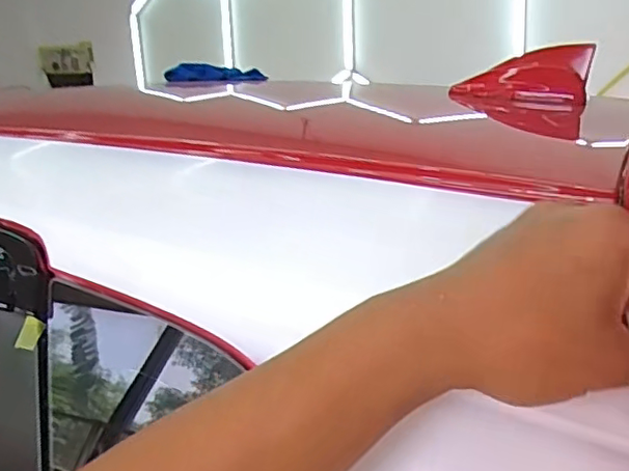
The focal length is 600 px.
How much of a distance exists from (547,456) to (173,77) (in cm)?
110.2

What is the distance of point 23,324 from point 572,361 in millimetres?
374

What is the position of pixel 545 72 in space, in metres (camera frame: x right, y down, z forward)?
(0.304, -0.215, 0.794)

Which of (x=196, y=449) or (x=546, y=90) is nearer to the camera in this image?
(x=196, y=449)

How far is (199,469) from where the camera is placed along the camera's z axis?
224mm

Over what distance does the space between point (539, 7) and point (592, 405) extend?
2716 millimetres

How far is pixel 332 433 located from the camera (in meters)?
0.23

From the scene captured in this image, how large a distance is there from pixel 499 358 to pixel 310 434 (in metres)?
0.08

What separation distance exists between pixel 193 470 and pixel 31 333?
0.883 ft

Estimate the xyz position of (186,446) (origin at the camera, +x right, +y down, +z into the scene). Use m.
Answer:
(-0.048, 0.080, 0.227)

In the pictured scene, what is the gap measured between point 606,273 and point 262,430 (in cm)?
15.0

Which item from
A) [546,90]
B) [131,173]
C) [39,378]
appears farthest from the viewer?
[546,90]

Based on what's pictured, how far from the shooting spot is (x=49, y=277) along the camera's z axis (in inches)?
18.11

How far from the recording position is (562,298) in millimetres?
238

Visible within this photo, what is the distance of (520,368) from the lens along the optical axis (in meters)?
0.24

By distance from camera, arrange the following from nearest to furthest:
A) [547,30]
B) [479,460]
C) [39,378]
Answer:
[479,460], [39,378], [547,30]

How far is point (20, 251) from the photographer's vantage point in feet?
1.56

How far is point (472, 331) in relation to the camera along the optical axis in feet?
0.79

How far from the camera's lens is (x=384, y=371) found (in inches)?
9.34

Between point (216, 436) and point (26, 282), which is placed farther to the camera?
point (26, 282)

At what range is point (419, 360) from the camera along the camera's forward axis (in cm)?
23.9

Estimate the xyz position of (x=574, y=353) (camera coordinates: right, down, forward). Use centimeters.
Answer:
(10.3, 4.6, 23.8)

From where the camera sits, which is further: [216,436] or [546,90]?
[546,90]
